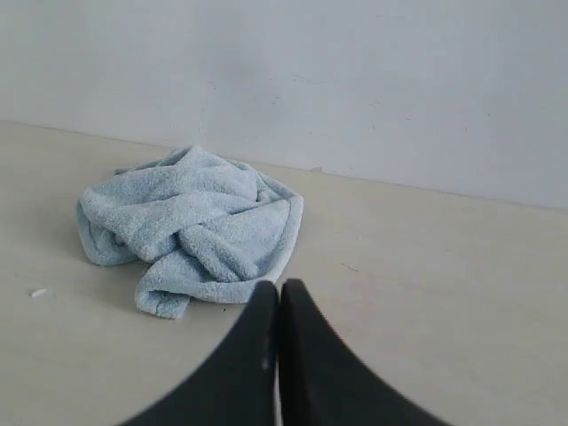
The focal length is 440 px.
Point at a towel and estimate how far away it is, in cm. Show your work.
Pixel: (214, 224)
Endpoints: (87, 254), (303, 204)
Apparent size = √((303 - 87)² + (254 - 204)²) = 222 px
Real size ≈ 26.2 cm
Distance = focal length × real size / apparent size = 440 × 26.2 / 222 = 51.9 cm
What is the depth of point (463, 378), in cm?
35.0
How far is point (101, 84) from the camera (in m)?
0.797
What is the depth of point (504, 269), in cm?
47.9
